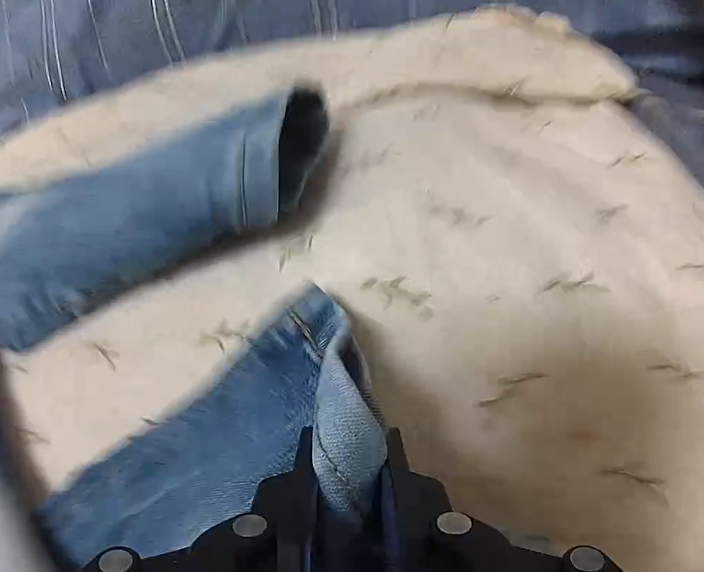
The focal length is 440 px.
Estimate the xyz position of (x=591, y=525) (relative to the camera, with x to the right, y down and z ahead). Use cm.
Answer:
(7.8, 7.5, 11.2)

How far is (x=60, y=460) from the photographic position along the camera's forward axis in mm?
158

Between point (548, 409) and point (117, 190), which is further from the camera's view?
point (117, 190)

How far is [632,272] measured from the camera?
0.533 ft

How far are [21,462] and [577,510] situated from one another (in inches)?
9.28

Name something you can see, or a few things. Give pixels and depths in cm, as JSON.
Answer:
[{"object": "jeans", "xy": [166, 465], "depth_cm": 13.7}, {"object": "cream quilt", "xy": [553, 279], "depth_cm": 16.5}]

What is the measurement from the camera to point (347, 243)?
196 millimetres

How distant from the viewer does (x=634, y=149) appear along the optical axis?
0.208 m

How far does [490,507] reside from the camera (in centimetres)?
12.2

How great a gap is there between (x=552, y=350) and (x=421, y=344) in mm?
49

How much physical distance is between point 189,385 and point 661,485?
18.6 centimetres

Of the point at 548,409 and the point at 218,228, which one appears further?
the point at 218,228

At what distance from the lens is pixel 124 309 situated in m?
0.201

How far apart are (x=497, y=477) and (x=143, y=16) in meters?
0.462

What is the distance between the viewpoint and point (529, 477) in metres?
0.125

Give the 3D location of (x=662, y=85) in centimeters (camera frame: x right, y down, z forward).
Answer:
(26.9, -18.0, 28.5)

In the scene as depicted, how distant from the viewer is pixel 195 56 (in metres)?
0.362

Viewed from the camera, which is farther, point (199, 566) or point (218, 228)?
point (218, 228)
